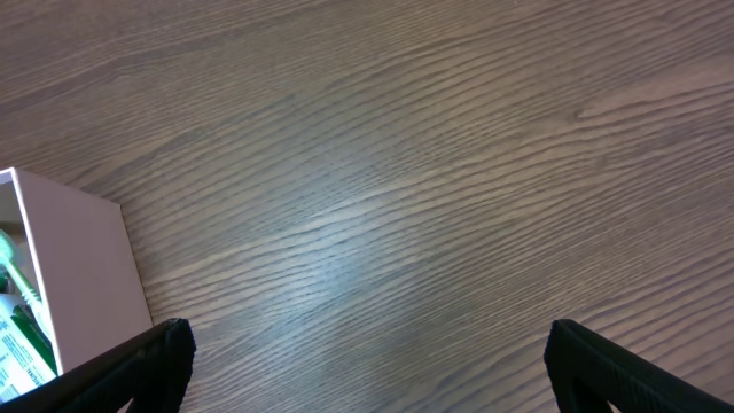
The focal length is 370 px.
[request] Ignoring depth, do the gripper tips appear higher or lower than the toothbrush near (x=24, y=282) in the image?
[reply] Lower
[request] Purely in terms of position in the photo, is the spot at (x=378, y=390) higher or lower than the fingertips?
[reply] Lower
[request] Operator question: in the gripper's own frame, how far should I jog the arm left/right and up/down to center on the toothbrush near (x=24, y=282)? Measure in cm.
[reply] 24.9 centimetres to the left / 9.3 centimetres down
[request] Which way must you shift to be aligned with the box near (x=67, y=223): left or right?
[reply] Left
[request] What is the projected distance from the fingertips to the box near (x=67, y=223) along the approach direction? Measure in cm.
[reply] About 15.1 centimetres
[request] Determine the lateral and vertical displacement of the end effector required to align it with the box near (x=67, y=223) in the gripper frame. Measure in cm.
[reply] 20.4 centimetres to the left / 4.5 centimetres down
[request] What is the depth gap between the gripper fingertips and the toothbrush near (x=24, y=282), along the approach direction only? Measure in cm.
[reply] About 14.8 centimetres
